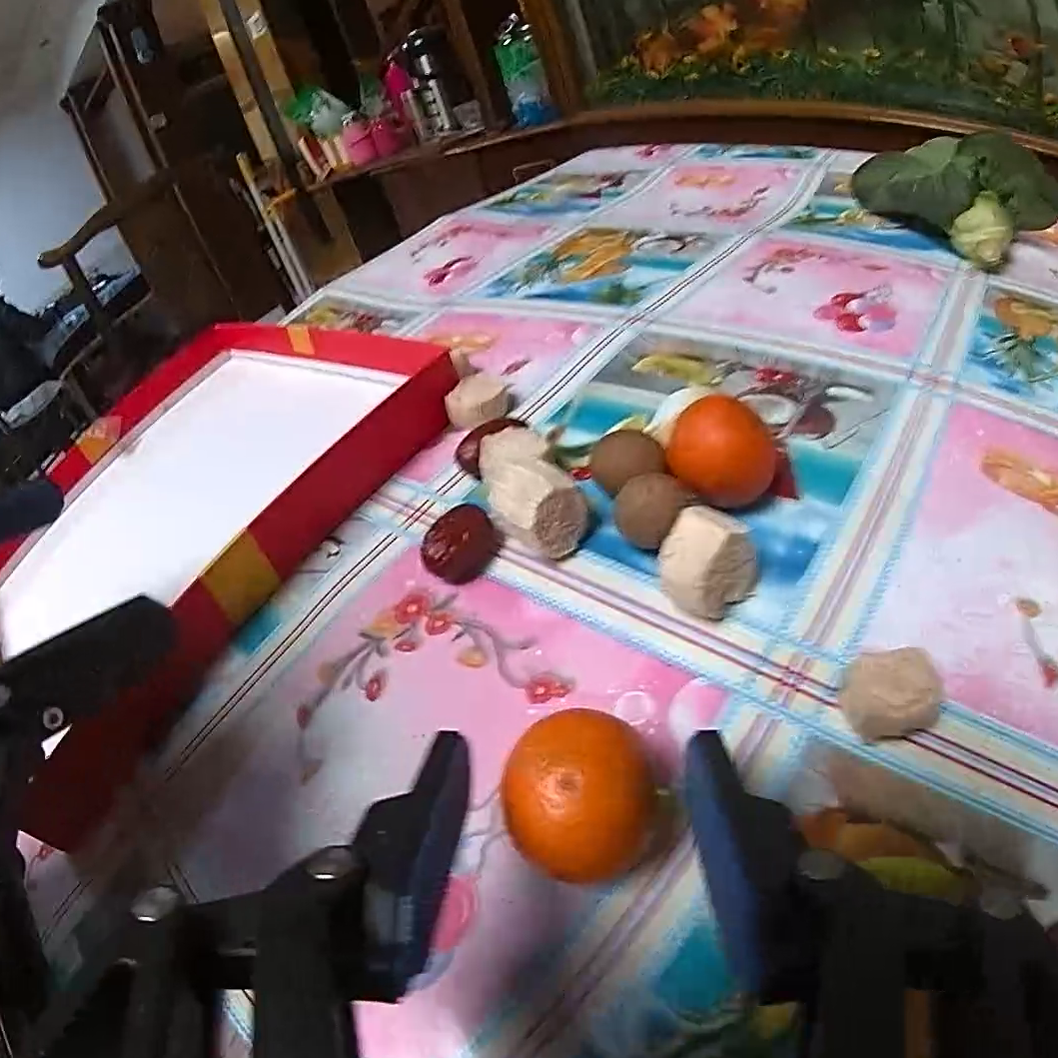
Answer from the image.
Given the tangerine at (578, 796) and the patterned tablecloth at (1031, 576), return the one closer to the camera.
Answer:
the tangerine
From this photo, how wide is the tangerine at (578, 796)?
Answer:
0.031m
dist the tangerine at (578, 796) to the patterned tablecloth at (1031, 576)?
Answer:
0.142m
